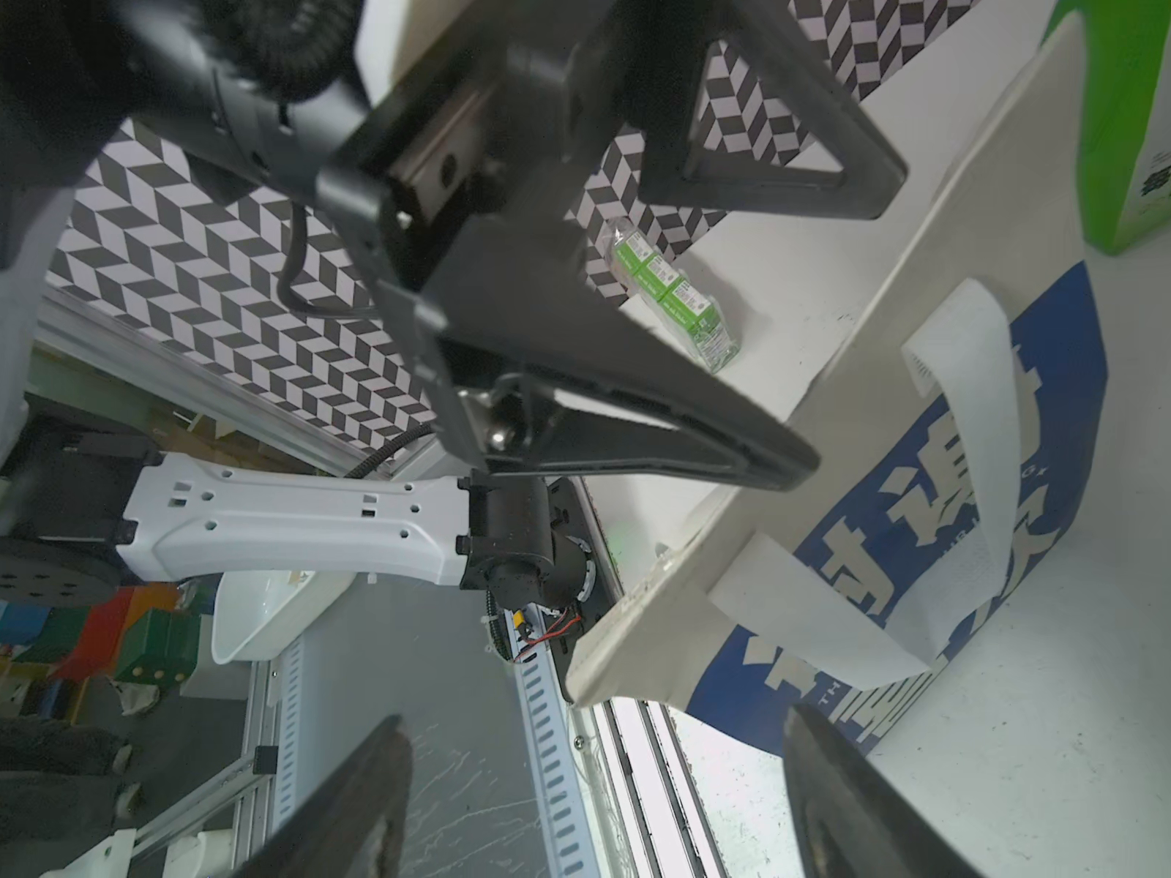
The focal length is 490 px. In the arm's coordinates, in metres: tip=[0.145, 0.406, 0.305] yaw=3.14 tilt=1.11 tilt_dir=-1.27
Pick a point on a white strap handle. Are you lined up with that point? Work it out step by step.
White strap handle: at (994, 466)
Where the gripper would land if lowered straight down: (812, 777)
Gap right in the picture ≈ 0.110 m
Gap up in the picture ≈ 0.086 m
Picture right, in the arm's axes = (cos(yaw), sin(yaw)) = (cos(3.14), sin(3.14)) = (-1.000, 0.002)
Picture up, in the arm's axes = (-sin(yaw), cos(yaw)) = (-0.002, -1.000)
Move = gap right × picture right + gap up × picture up = 0.110 × (-1.000, 0.002) + 0.086 × (-0.002, -1.000) = (-0.110, -0.086) m
Goal = tip + move = (0.145, 0.406) + (-0.110, -0.086) = (0.035, 0.320) m
Length of the move = √((-0.110)² + (-0.086)²) = 0.140 m
Lined up (within 0.02 m)? 0.140 ≥ 0.02, so no
